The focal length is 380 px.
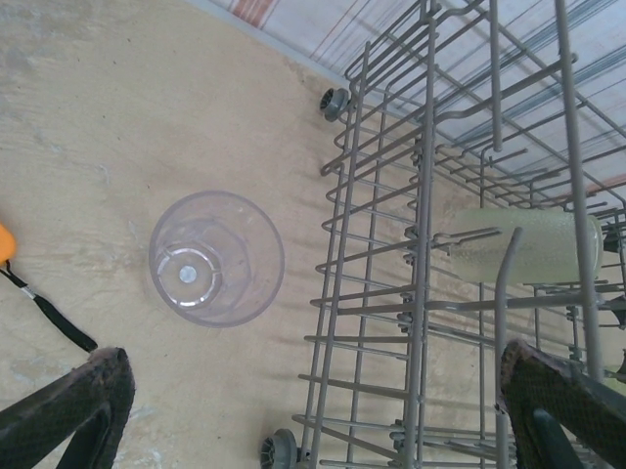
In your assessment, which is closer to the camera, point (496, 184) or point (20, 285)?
point (20, 285)

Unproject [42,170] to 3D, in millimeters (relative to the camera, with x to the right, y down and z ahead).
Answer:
(-190, -44, 269)

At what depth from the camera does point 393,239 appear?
428mm

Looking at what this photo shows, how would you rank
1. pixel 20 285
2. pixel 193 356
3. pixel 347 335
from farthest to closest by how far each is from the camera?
1. pixel 347 335
2. pixel 193 356
3. pixel 20 285

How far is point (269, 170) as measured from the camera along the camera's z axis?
36.8 cm

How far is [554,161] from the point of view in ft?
1.922

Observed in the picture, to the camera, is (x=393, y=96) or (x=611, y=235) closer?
(x=393, y=96)

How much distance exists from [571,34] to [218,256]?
421mm

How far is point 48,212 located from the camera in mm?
265

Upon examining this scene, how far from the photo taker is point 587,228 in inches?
6.08

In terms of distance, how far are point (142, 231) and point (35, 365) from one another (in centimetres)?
11.1

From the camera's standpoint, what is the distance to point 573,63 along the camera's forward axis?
42.5cm

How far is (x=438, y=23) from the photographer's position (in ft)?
1.266

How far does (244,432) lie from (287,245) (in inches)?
6.30

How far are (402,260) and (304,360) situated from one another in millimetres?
163

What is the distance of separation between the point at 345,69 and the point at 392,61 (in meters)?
0.063

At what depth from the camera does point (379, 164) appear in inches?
16.81

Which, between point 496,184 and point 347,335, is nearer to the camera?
point 347,335

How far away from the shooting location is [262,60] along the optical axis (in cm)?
39.6

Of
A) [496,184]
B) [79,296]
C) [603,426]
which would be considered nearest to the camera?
[603,426]

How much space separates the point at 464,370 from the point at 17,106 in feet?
1.616

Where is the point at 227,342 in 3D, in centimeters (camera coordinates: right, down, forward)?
(-6.6, 8.9, 30.9)

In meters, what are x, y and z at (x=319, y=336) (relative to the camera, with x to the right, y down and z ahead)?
(0.009, 0.095, 0.346)
